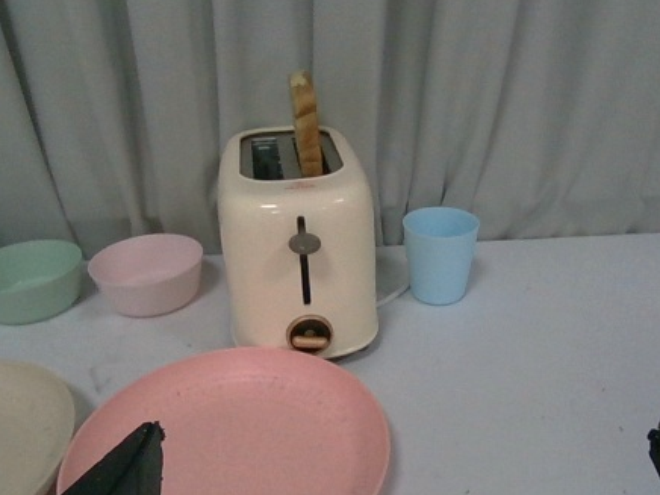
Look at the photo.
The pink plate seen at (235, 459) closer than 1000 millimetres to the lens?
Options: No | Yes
Yes
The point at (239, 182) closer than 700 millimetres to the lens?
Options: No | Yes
Yes
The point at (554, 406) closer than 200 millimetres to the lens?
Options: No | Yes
No
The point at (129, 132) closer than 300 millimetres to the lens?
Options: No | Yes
No
